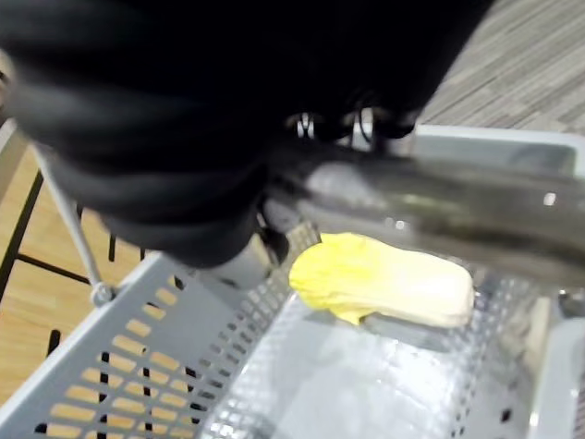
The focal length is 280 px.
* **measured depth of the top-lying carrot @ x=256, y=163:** Not in the image
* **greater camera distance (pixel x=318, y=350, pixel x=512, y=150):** Pixel x=318, y=350
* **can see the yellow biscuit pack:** No
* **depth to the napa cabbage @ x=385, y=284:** 10.7 inches
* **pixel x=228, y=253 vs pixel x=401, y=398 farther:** Pixel x=401, y=398
